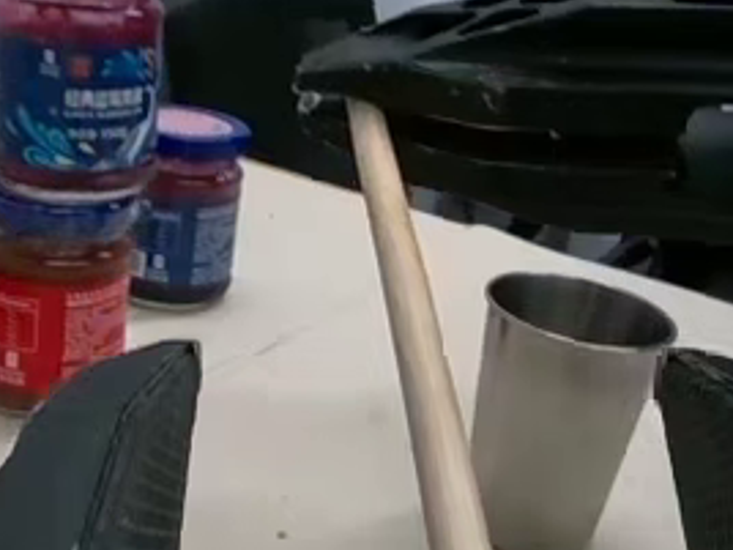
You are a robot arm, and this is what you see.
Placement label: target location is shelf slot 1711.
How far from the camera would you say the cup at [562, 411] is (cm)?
33.9 centimeters.
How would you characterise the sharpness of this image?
Somewhat soft and blurry
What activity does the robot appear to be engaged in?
Manipulating tabletop objects
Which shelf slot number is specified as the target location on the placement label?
The target location is shelf slot 1711.
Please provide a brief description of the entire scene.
A metal cup and several jars with coloured labels stand on a pale tabletop, with one jar stacked on another at the left. A light-coloured rod extends from a black mechanical part at the top towards the bottom of the view. Dark gripper fingers are visible at the left and right edges.
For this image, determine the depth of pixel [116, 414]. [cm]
8.0 centimeters.
